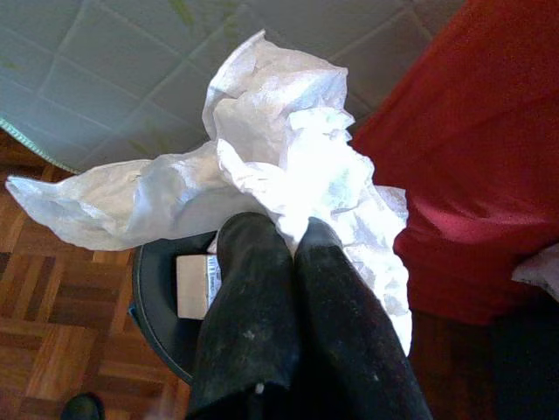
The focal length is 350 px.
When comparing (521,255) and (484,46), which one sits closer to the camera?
(484,46)

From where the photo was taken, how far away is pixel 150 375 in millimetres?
634

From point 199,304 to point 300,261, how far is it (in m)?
0.418

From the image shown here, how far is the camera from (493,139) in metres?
0.185

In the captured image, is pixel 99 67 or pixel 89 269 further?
pixel 89 269

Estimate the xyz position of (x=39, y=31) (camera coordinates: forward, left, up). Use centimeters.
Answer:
(36.6, 24.9, 18.2)

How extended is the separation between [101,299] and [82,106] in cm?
38.3

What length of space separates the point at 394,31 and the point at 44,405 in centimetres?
79.5

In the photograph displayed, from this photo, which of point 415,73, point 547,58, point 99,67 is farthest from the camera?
point 99,67

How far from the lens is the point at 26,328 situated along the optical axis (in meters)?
0.671

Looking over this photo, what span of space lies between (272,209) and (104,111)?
1.636 ft

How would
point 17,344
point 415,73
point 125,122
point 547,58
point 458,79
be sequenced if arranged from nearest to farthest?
point 547,58 < point 458,79 < point 415,73 < point 125,122 < point 17,344

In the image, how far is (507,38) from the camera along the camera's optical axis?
14.7 centimetres

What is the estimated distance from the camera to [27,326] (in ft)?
2.204

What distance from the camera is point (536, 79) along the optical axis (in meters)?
0.144

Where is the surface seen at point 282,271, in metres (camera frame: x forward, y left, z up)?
(0.062, -0.001, -0.011)

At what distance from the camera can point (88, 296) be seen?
2.247ft

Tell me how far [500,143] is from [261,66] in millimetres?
137

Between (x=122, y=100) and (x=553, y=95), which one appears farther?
(x=122, y=100)

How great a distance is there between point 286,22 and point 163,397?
0.627 meters

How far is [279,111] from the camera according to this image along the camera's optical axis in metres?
0.103

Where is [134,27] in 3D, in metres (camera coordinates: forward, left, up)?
(0.349, 0.143, 0.178)

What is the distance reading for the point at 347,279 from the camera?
0.061 m
